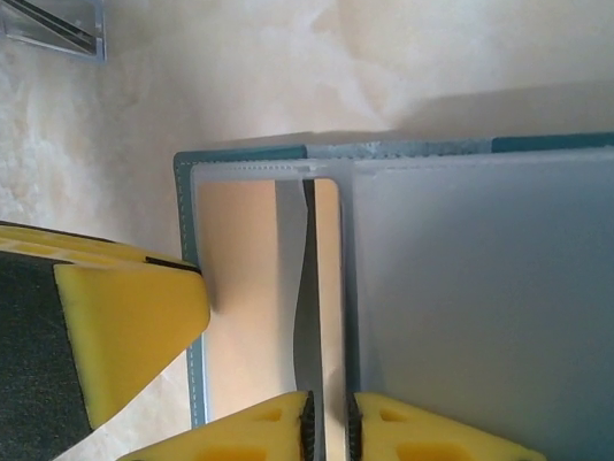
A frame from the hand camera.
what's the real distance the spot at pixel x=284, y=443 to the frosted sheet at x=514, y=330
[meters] 0.04 meters.
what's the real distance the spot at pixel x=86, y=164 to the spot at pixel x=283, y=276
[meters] 0.14 meters.
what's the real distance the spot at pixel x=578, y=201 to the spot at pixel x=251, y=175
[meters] 0.07 meters.
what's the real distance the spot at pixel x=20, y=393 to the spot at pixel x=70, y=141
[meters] 0.15 meters.
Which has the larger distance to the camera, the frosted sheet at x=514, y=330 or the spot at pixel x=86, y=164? The spot at pixel x=86, y=164.
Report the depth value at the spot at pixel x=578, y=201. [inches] 2 inches.
